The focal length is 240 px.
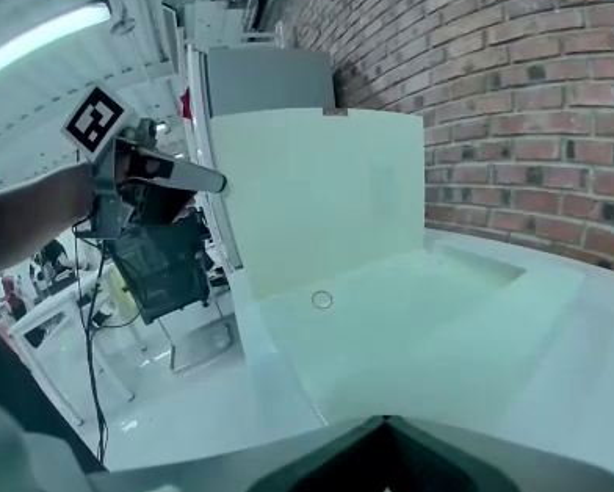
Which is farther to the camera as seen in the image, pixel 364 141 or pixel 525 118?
pixel 525 118

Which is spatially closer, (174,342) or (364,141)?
(364,141)

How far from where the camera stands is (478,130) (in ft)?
1.630

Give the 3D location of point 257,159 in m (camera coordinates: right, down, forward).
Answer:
(-0.063, -0.107, 0.305)

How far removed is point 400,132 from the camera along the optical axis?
338 mm

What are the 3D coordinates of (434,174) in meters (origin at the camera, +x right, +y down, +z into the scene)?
(0.382, -0.241, 0.672)

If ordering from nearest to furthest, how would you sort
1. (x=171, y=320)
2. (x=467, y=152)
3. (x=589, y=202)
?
1. (x=589, y=202)
2. (x=467, y=152)
3. (x=171, y=320)

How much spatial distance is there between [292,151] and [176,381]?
1.749 metres

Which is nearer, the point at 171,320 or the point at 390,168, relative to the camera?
the point at 390,168

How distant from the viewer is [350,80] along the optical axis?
978 mm

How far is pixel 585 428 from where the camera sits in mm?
58

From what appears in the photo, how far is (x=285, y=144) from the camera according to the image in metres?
0.308

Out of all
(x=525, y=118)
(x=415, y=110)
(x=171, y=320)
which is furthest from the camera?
(x=171, y=320)

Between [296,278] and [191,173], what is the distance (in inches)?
7.62

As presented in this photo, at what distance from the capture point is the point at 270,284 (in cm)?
35.4

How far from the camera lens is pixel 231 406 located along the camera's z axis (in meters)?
1.115

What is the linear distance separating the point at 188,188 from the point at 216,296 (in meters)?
2.531

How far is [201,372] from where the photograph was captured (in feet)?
4.789

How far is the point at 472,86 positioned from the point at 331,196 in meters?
0.531

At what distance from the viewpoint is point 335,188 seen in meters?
0.338

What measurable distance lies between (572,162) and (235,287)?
78.3 cm

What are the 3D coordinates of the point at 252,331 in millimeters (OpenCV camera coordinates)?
(-82, 120, 337)

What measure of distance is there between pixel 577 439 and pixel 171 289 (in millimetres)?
1943
